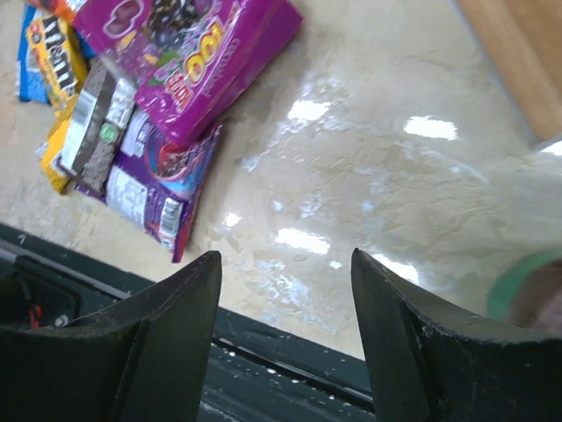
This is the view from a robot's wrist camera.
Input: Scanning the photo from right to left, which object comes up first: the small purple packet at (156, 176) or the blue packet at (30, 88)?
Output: the small purple packet
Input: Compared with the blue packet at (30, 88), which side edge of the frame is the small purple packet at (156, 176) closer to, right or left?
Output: right
